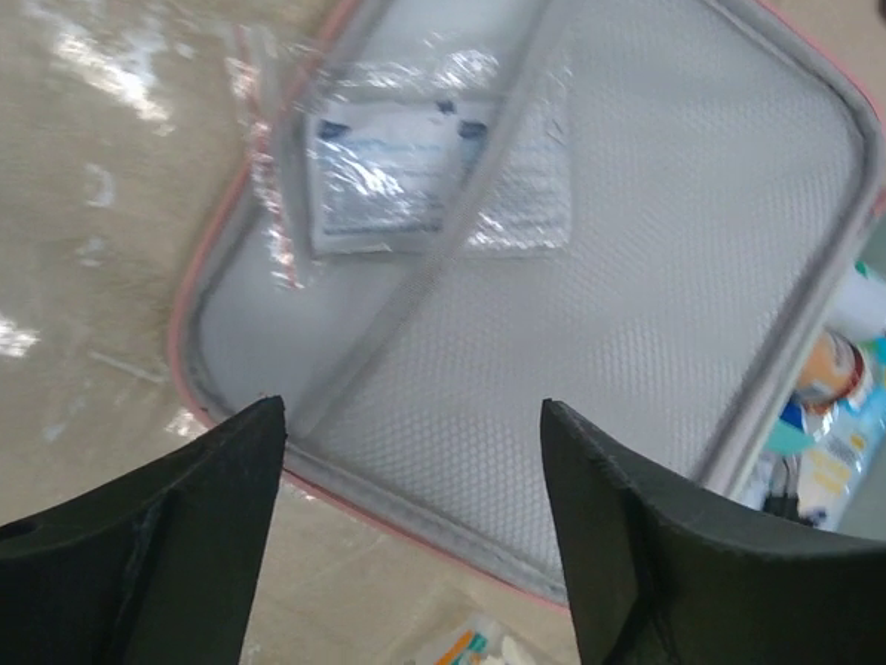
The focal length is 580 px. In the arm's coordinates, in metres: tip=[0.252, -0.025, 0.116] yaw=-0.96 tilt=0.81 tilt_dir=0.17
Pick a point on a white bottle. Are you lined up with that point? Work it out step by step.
White bottle: at (867, 305)
Going straight down, the gripper lands at: (339, 357)
Gap right in the picture: about 0.296 m
Gap up in the picture: about 0.008 m
Picture right, in the arm's axes = (cos(yaw), sin(yaw)) = (cos(-0.96), sin(-0.96)) = (0.574, -0.819)
Picture up, in the arm's axes = (-sin(yaw), cos(yaw)) = (0.819, 0.574)
Move = gap right * picture right + gap up * picture up = 0.296 * (0.574, -0.819) + 0.008 * (0.819, 0.574) = (0.176, -0.238) m
New position = tip + move = (0.252, -0.025) + (0.176, -0.238) = (0.428, -0.263) m
Distance to move = sqrt(0.176^2 + (-0.238)^2) = 0.296 m
Lined up (within 0.02 m)? 0.296 >= 0.02, so no
